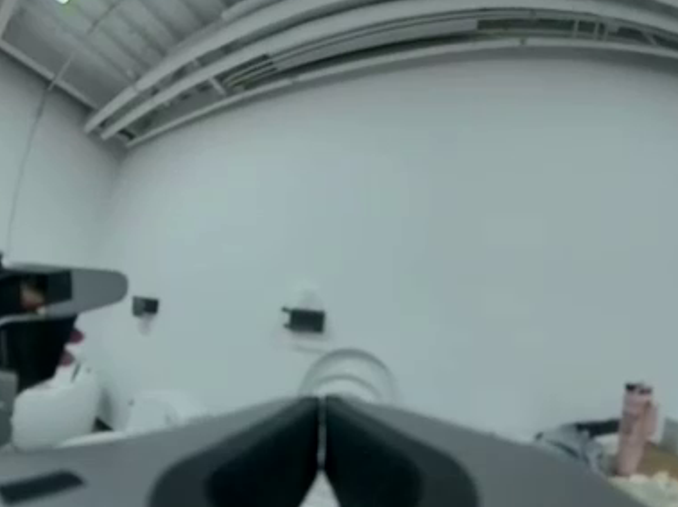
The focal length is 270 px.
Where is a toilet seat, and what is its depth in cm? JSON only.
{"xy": [352, 357], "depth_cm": 90.1}
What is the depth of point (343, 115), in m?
1.389
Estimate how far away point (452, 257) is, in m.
1.014
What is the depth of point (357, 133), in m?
1.323
